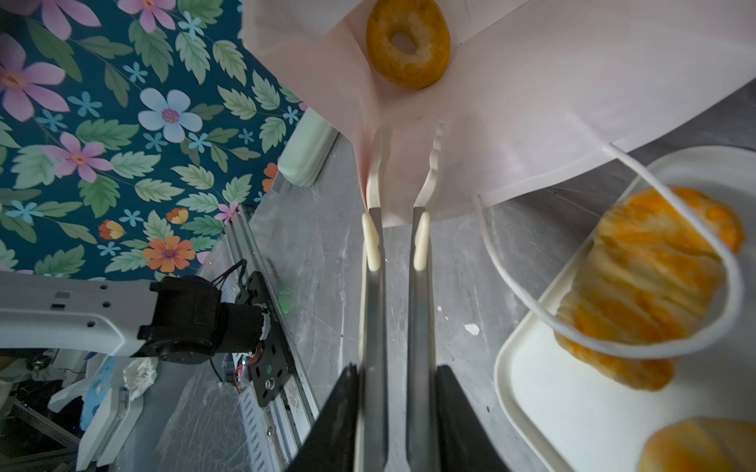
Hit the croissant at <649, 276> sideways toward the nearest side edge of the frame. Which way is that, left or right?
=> right
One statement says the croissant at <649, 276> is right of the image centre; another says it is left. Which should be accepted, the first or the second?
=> the first
